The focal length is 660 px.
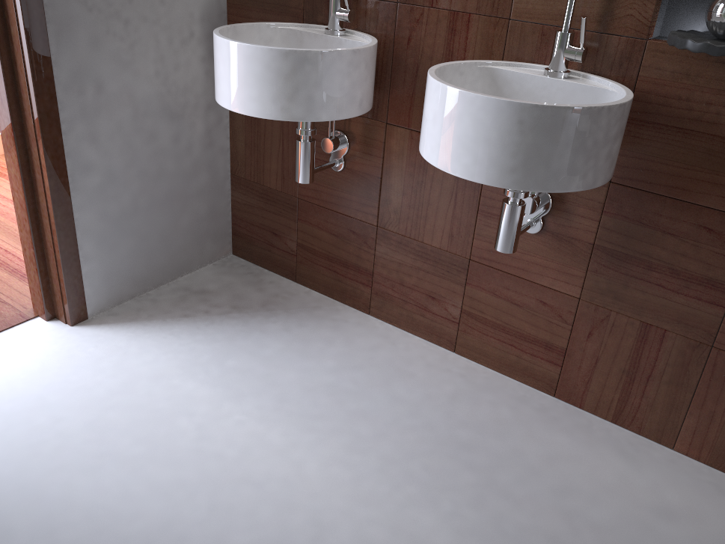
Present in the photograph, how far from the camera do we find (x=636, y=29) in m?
1.41

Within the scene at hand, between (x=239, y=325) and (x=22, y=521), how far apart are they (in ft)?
2.75

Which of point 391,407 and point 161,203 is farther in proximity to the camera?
point 161,203

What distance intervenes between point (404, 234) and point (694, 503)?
3.29 ft

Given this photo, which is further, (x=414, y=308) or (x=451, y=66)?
(x=414, y=308)

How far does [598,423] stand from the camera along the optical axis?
177cm

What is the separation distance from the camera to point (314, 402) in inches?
69.2

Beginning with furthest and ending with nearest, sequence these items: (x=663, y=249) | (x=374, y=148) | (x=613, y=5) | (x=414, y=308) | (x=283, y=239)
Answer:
1. (x=283, y=239)
2. (x=414, y=308)
3. (x=374, y=148)
4. (x=663, y=249)
5. (x=613, y=5)

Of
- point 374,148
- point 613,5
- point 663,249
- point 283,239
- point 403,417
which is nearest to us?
point 613,5

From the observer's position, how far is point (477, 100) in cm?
123

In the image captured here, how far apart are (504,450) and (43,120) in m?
1.44

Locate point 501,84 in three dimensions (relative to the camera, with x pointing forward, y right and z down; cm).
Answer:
(154, 32, -44)

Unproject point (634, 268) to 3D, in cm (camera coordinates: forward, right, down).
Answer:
(159, 65, -1)

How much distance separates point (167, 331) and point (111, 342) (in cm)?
16

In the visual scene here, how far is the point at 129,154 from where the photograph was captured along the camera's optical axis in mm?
1951

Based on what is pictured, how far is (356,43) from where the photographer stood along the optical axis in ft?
5.69

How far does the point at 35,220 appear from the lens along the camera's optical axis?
186cm

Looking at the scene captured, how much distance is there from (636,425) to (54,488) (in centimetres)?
141

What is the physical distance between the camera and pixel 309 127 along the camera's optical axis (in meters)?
1.81

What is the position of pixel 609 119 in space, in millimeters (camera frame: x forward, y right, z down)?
(1239, 460, -284)

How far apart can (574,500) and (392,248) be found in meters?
0.86

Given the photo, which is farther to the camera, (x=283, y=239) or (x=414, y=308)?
(x=283, y=239)

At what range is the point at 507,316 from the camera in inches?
72.8
